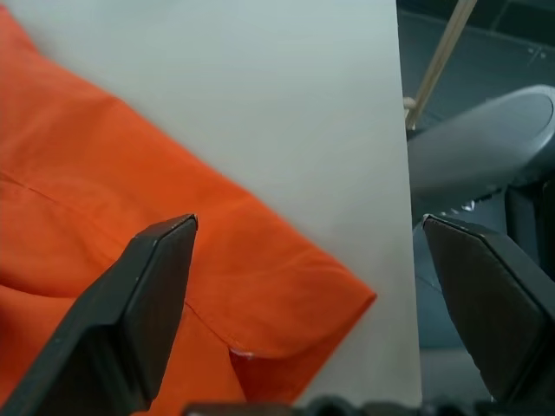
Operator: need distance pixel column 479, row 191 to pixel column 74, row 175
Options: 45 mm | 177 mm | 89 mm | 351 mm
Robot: 351 mm
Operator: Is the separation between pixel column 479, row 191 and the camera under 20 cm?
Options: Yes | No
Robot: No
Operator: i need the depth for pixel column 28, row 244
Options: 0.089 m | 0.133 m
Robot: 0.133 m
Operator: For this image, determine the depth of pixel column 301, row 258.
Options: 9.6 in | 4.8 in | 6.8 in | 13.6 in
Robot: 4.8 in
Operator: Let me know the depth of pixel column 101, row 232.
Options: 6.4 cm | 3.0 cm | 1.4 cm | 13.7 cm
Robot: 13.7 cm
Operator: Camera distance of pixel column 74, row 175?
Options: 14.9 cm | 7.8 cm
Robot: 14.9 cm
